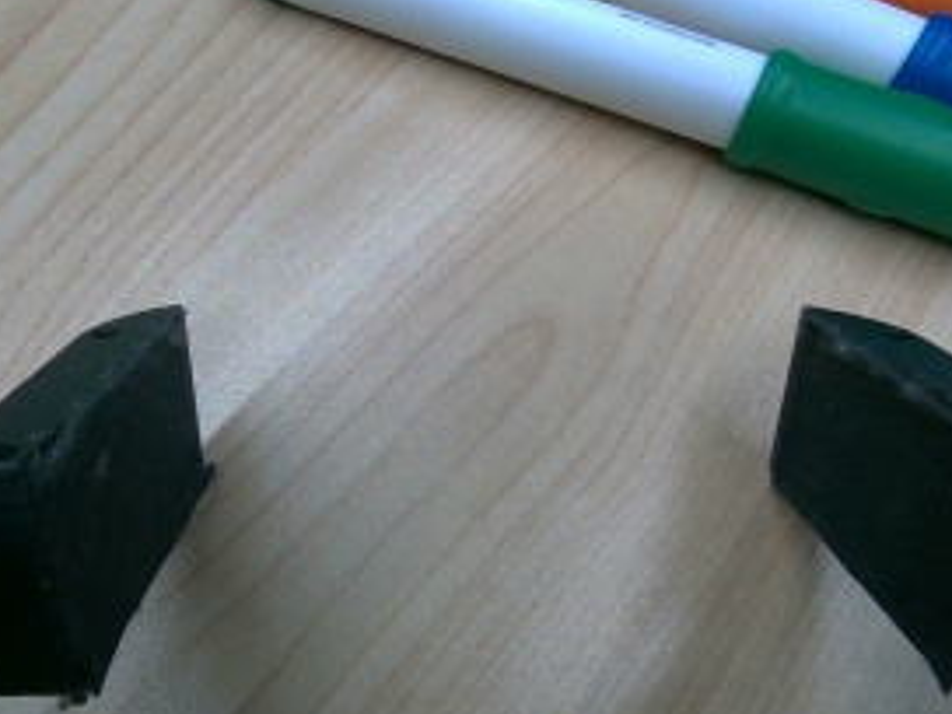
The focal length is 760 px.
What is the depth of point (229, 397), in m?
0.106
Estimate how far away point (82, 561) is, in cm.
6.1
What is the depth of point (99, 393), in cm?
6.7
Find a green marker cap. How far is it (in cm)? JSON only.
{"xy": [925, 166], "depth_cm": 10.7}
